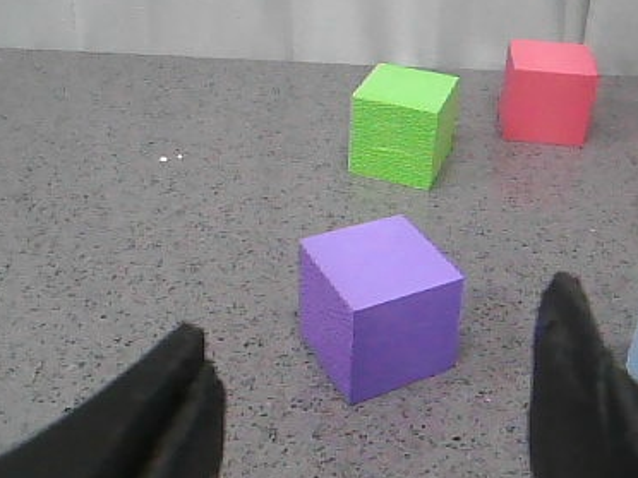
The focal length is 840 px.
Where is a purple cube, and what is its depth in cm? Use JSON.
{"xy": [378, 305], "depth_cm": 37.7}
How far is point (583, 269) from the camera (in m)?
0.509
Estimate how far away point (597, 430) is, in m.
0.100
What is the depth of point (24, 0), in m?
0.714
